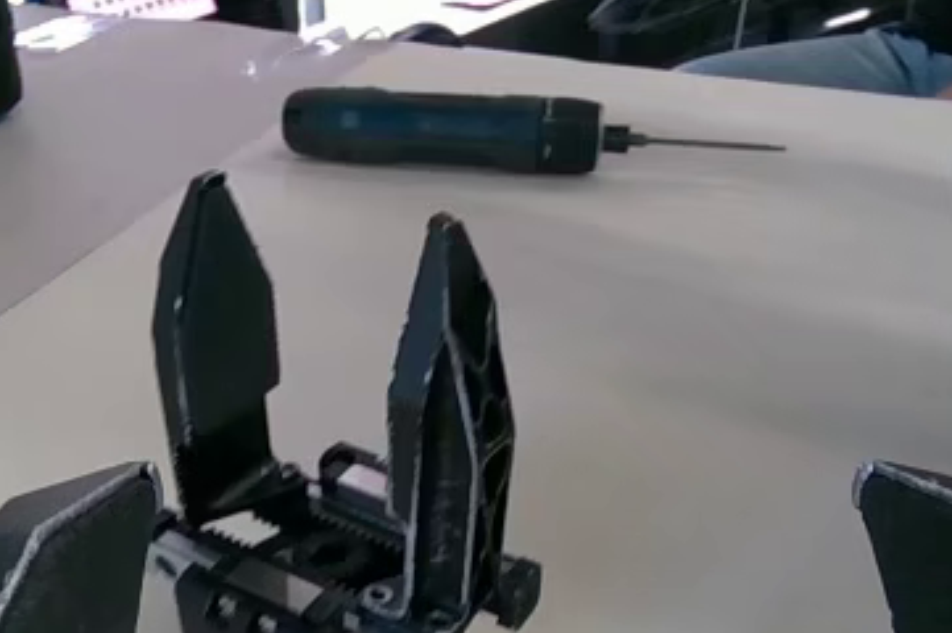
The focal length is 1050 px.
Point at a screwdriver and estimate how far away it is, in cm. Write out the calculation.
Position in the image: (338, 125)
Opposite edges: (282, 122), (780, 147)
Span in the image = sqrt((780 - 282)^2 + (147 - 122)^2) = 499 px
Real span: about 27.1 cm
Depth = focal length * real span / span in the image = 1050 * 27.1 / 499 = 57.0 cm
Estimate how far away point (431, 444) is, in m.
0.179
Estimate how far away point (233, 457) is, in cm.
21.8
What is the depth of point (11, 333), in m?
0.402
